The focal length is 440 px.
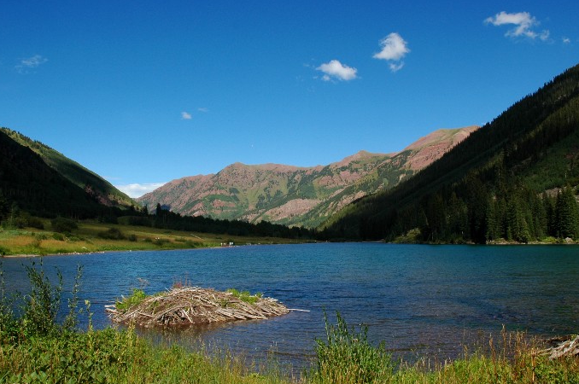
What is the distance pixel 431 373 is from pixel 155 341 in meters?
14.3

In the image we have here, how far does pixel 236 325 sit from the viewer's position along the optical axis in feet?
95.3

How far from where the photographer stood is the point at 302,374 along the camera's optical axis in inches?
598

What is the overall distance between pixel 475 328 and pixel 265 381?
19.0 m

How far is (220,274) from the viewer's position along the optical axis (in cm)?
6673

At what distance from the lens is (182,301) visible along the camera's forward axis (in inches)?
1197

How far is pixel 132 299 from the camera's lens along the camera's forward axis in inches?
1265

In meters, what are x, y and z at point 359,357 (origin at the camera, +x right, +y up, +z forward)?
(2.23, -5.34, 14.19)

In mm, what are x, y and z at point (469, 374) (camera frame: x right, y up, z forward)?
(5582, -5672, 13743)

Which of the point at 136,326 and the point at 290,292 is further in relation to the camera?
the point at 290,292

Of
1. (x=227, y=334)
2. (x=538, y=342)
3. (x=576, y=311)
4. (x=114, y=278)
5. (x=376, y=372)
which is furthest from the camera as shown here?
(x=114, y=278)

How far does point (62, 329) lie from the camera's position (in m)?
17.0

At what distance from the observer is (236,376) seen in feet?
43.7

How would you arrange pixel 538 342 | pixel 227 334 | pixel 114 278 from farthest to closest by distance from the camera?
pixel 114 278 > pixel 227 334 > pixel 538 342

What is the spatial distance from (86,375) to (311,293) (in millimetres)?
36875

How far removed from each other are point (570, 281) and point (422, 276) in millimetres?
18480

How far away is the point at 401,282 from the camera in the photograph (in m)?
55.6

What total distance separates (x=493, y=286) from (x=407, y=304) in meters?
17.3

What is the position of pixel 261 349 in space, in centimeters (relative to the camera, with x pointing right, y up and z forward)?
(-141, -800, 2239)

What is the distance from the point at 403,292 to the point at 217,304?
22.1m

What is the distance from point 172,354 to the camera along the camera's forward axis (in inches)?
647

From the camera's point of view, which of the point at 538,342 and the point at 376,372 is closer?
the point at 376,372

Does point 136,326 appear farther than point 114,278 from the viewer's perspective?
No
